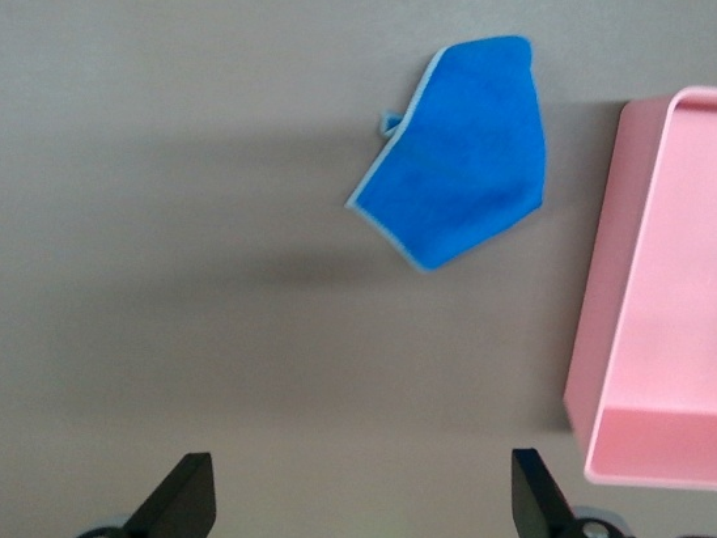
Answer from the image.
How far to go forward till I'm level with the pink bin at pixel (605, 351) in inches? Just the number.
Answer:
9.6
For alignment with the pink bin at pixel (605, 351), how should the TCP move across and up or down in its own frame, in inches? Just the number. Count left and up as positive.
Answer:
-7.1, -1.3
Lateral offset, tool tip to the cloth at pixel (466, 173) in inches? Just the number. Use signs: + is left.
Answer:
-2.8
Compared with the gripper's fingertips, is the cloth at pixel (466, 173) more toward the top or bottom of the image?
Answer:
top
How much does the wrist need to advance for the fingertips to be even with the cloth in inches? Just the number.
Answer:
11.1
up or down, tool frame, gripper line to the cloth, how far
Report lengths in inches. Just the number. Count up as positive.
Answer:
4.4
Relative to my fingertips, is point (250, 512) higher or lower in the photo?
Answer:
lower
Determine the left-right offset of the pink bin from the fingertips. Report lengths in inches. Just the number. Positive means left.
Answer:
-7.1
